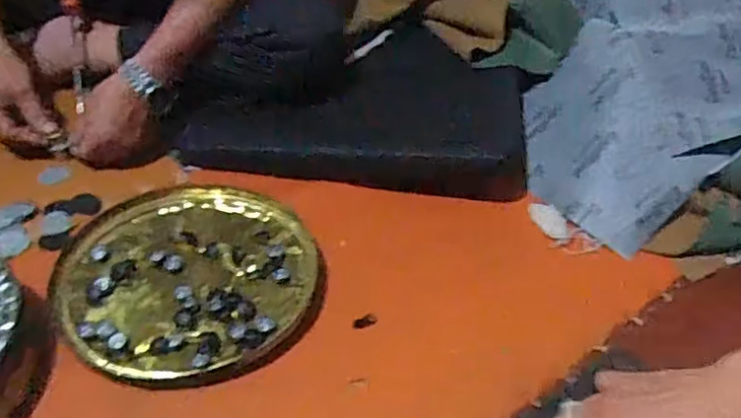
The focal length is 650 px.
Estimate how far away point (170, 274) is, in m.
0.679
